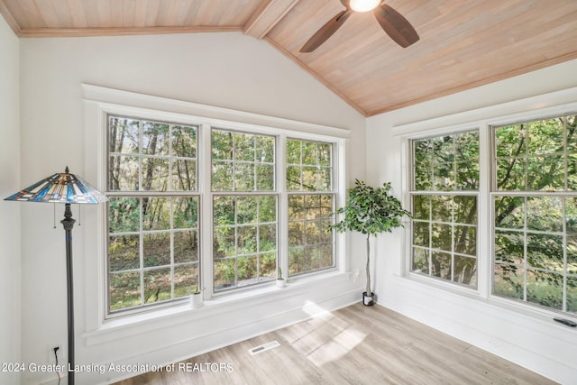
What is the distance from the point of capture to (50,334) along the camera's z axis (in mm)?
1963

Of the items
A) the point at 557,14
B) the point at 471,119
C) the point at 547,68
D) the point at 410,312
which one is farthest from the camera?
the point at 410,312

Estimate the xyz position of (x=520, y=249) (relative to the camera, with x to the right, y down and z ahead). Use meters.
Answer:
(2.24, 0.55, 2.55)

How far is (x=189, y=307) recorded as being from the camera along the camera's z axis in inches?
98.2

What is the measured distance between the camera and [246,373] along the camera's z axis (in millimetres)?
2254

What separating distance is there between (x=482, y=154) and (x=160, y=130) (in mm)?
3215

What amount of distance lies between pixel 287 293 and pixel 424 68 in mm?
2846

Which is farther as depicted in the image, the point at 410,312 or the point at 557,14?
the point at 410,312

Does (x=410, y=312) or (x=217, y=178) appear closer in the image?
(x=217, y=178)

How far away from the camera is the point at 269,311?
9.59 feet

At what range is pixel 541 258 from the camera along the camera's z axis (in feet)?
7.95

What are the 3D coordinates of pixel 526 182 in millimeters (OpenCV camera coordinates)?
(2262, -94, 2506)

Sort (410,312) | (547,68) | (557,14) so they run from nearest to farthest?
(557,14) < (547,68) < (410,312)

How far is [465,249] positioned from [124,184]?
3529 millimetres

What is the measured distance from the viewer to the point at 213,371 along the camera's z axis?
229 centimetres

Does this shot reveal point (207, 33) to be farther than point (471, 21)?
Yes

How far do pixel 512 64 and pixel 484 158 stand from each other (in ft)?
2.85

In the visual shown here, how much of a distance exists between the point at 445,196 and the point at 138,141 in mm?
3318

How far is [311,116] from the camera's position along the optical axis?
10.9 feet

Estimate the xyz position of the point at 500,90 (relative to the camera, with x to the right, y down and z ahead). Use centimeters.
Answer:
(207, -99, 257)

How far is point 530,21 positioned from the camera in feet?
6.61

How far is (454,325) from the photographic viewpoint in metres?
2.85

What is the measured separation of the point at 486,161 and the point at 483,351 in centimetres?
188
